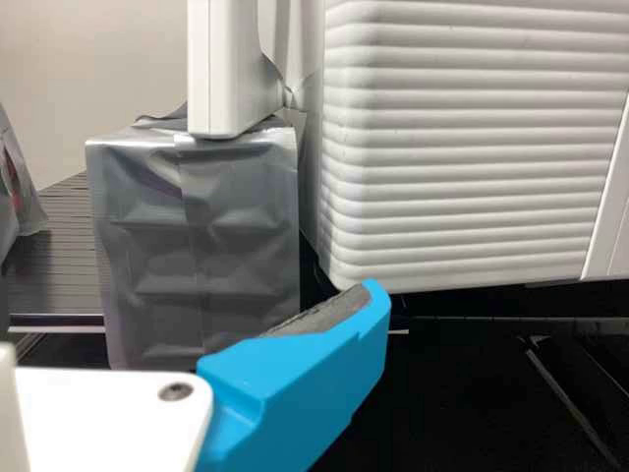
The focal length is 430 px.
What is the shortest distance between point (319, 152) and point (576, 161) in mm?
116

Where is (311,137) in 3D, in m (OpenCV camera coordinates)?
(-0.002, -0.053, 0.228)

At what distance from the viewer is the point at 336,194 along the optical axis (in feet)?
0.63

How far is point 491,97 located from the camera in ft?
0.58

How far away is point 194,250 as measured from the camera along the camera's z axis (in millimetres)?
200

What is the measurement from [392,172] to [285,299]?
8.2 cm

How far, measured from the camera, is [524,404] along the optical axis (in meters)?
0.38

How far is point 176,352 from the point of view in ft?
0.73

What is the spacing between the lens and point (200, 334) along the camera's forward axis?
21.8 centimetres

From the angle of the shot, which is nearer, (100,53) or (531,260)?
(531,260)

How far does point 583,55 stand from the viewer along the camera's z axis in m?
0.18

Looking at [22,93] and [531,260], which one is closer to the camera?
[531,260]

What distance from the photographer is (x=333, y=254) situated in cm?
20.2

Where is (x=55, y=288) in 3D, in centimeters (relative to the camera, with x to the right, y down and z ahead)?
(-17.4, 3.5, 29.2)

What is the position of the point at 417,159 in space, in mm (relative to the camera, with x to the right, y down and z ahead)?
(43, -32, 180)

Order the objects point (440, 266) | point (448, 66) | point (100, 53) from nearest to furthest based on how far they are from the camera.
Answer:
point (448, 66)
point (440, 266)
point (100, 53)

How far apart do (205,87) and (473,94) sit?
0.11 metres

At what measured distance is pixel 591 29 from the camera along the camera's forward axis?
0.17 meters

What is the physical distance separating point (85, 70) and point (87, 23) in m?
0.07

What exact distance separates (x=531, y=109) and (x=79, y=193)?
457 millimetres

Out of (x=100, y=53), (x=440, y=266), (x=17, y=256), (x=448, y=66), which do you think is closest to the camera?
(x=448, y=66)

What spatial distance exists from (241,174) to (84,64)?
2.348 ft

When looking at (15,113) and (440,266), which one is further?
(15,113)
